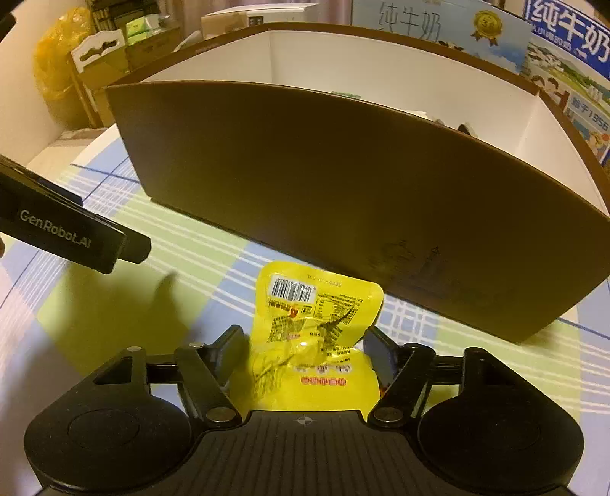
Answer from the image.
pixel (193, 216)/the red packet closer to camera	Red packet not found.
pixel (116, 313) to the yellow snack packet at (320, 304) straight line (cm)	14.6
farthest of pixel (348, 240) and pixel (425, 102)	pixel (425, 102)
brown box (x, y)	(324, 172)
